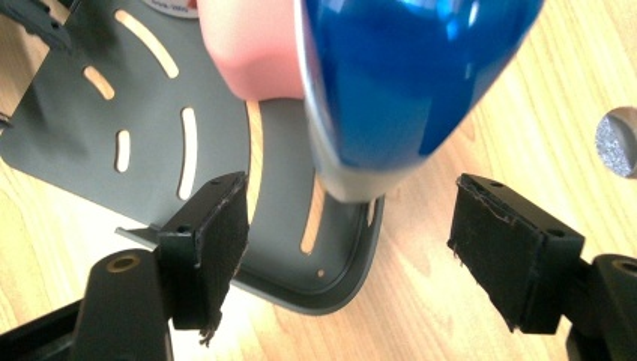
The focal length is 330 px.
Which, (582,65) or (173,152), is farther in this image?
(582,65)

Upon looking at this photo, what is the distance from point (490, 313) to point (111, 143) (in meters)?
0.255

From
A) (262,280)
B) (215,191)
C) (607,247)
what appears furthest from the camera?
(607,247)

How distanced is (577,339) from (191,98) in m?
0.205

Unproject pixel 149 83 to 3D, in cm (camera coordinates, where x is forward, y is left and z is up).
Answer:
(20.0, 10.4, 5.9)

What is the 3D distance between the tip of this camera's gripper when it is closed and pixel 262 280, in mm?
98

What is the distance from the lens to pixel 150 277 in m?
0.059

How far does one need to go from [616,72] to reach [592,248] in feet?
0.397

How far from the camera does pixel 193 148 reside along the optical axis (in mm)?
198

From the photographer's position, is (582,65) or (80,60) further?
(582,65)

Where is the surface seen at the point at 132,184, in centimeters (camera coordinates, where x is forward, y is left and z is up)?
(19.4, 11.0, -0.3)

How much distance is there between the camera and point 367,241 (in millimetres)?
171

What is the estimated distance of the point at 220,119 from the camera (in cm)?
20.1

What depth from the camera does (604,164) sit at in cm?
21.6

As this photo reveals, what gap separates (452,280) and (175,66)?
0.218 m

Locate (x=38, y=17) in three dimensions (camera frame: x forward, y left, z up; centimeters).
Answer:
(16.0, 13.8, 8.0)

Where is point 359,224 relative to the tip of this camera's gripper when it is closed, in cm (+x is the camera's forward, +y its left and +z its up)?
(8.4, -1.6, -2.0)

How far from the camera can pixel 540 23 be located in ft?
0.725

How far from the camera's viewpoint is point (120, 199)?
0.193 meters

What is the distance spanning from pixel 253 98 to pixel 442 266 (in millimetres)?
154

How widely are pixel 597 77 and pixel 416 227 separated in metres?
0.163

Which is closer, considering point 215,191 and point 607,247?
point 215,191

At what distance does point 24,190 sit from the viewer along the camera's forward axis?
0.191 m

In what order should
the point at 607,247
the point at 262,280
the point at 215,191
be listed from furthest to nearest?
the point at 607,247
the point at 262,280
the point at 215,191

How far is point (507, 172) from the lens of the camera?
0.211 meters

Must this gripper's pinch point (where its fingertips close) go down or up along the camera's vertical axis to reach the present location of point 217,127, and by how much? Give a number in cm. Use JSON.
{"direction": "up", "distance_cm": 3.9}

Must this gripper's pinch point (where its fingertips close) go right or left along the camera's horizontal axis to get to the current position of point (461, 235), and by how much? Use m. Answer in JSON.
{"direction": "right", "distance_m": 0.034}
